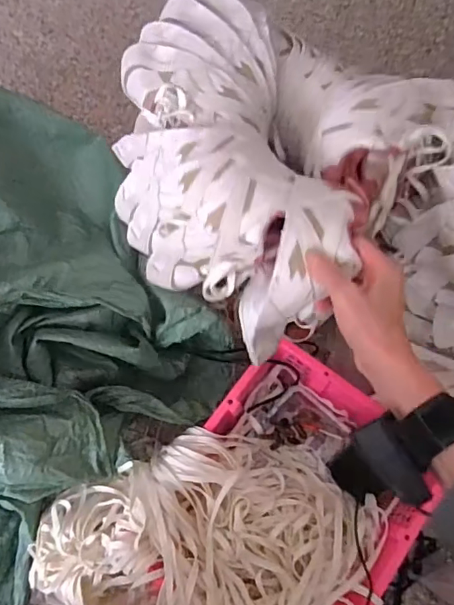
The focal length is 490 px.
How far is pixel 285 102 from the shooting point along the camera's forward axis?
25.24 inches

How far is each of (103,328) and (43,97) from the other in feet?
1.783

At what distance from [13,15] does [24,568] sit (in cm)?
98.3

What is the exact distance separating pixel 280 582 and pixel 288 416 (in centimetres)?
21.3

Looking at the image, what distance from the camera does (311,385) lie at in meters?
0.679

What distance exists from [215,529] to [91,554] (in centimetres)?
15.3

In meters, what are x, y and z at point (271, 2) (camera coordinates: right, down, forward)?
(0.085, -0.580, 0.968)

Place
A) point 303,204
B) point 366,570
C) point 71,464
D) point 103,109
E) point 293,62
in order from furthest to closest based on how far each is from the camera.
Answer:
1. point 103,109
2. point 293,62
3. point 366,570
4. point 71,464
5. point 303,204

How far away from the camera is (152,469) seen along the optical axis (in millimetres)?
612

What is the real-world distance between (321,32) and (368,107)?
49.4 centimetres

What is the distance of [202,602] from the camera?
0.552 m

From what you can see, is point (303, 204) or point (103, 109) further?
point (103, 109)

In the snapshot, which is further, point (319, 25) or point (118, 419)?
point (319, 25)

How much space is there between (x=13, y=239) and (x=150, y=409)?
27.9 cm

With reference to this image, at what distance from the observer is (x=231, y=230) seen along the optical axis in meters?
0.491

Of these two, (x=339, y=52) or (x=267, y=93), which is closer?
(x=267, y=93)

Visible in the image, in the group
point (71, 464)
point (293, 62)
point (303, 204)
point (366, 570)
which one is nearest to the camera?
point (303, 204)

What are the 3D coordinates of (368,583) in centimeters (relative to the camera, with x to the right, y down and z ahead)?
(16.4, 32.7, 57.2)

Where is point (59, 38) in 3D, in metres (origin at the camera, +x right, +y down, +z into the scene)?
(-0.324, -0.510, 0.950)

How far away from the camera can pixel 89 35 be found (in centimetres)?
95.5

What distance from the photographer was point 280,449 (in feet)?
2.295

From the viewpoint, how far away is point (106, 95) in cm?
90.3

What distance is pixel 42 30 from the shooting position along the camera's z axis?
954 millimetres
